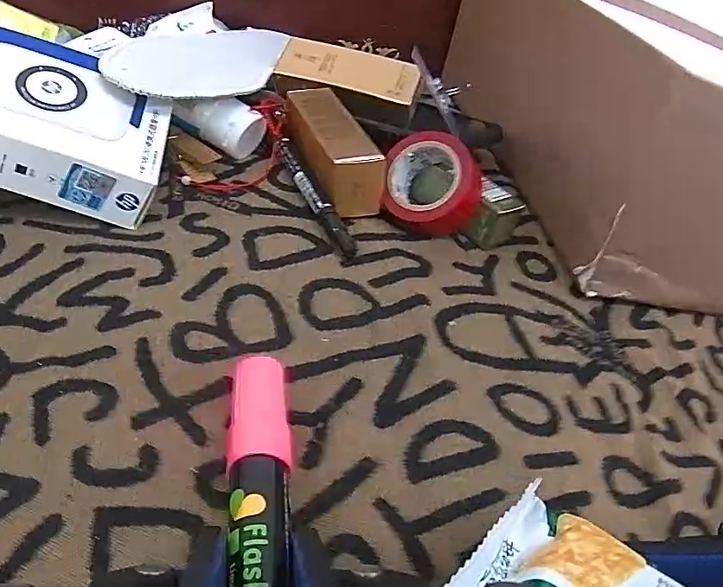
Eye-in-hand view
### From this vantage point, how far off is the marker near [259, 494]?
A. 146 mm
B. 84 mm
A

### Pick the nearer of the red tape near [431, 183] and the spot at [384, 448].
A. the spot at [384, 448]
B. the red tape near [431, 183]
A

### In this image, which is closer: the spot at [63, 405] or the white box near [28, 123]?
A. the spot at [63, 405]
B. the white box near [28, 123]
A

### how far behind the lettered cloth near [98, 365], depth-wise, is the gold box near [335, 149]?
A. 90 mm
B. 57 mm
A

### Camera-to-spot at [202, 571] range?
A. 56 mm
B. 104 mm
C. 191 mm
B

